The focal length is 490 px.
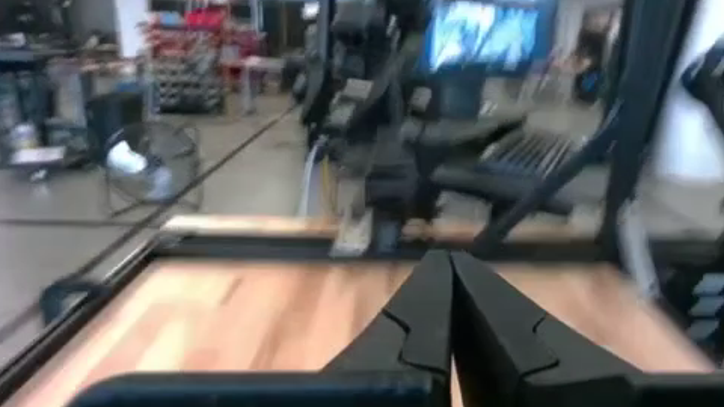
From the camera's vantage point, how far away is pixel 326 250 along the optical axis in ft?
2.47

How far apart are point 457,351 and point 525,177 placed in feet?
2.93

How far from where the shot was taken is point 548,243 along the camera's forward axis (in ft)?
2.50

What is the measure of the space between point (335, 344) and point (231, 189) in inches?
114.20

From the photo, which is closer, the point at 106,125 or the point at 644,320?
the point at 644,320

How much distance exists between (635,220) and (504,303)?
0.74 metres

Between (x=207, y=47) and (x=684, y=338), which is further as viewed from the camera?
(x=207, y=47)

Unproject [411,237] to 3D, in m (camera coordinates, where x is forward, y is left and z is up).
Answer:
(0.776, -0.079, -0.053)

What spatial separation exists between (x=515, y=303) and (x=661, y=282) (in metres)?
0.84

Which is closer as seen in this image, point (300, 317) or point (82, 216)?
point (300, 317)

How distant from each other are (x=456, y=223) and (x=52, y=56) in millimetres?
4118

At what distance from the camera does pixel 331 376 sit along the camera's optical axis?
3.7cm

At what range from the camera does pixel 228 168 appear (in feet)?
12.13

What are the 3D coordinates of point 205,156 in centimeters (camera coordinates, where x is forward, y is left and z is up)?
(387.7, 119.4, 37.0)

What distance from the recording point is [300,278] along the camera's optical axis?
67.8 centimetres

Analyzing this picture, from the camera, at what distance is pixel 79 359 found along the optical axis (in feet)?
1.70

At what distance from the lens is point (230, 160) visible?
3892 mm

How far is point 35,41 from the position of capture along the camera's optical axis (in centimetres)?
378.1

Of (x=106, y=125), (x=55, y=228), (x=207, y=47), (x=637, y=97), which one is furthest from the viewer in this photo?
(x=207, y=47)

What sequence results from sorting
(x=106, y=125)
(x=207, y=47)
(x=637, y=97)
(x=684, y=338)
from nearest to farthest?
1. (x=684, y=338)
2. (x=637, y=97)
3. (x=106, y=125)
4. (x=207, y=47)

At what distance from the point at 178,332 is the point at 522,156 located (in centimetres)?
74.2

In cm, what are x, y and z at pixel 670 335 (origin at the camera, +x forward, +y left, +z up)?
(56.7, -37.7, -16.2)

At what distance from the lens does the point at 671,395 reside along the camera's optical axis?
0.111 ft
